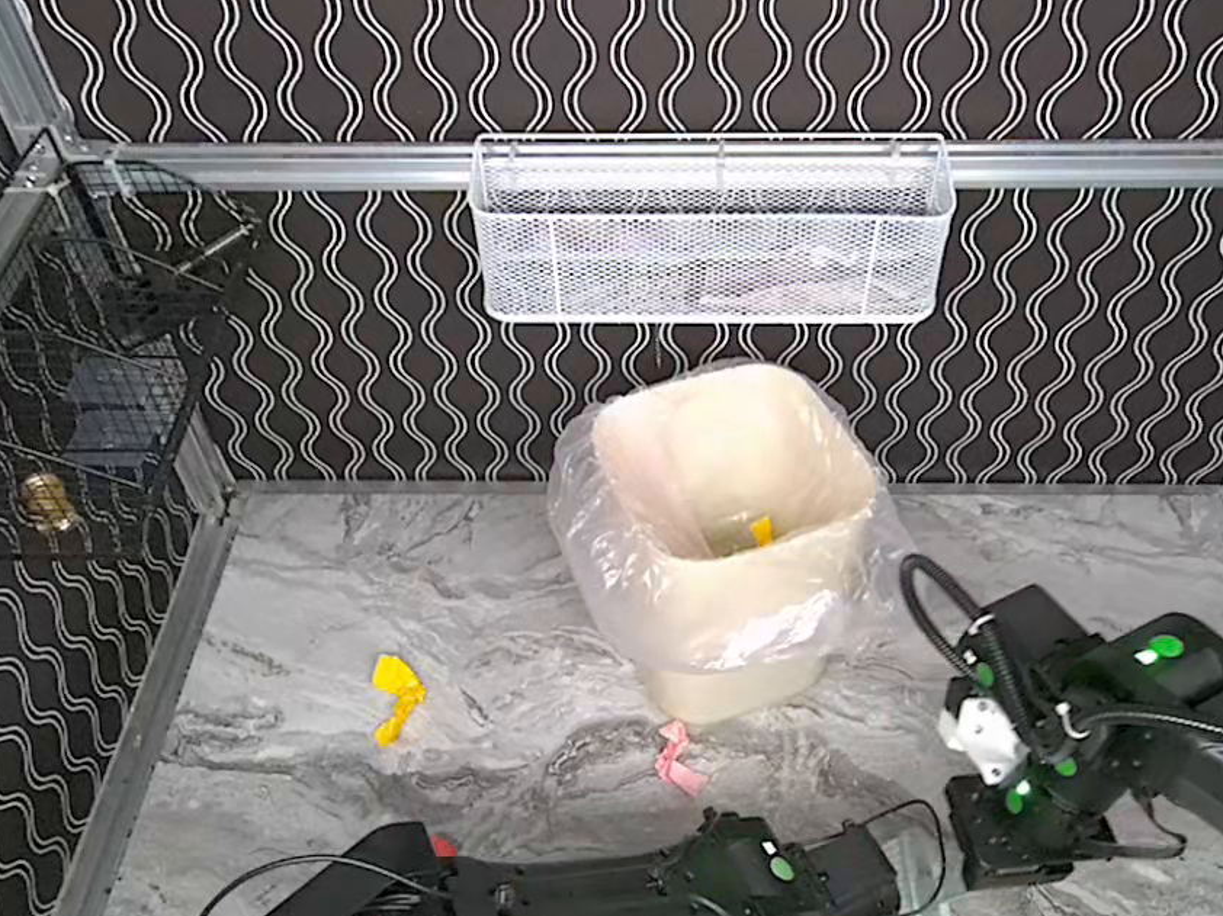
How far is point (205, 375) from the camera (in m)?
1.150
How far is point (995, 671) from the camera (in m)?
0.651
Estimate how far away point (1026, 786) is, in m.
0.655
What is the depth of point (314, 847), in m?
0.959
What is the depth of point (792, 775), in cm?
100.0
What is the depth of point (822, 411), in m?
0.930
